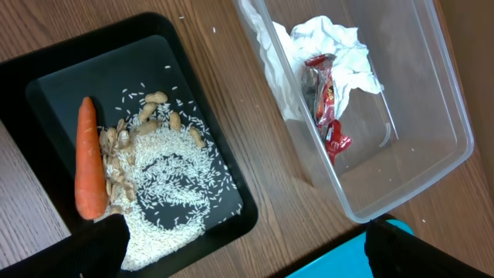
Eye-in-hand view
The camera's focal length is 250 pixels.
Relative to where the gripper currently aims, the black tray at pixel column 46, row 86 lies 22.3 centimetres left and 0.5 centimetres up.
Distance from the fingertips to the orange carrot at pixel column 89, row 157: 24.4 centimetres.
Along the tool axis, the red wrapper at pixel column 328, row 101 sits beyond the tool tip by 21.8 centimetres.
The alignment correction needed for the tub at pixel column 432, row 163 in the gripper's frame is 22.5 centimetres right and 8.7 centimetres down.
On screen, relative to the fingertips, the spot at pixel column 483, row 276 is lower.
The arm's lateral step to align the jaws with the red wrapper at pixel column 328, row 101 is 9.6 centimetres right.
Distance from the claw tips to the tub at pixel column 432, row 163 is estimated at 30.7 centimetres.
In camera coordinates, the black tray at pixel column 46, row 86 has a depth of 27.5 centimetres.
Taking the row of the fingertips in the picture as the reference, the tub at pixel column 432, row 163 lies above it.
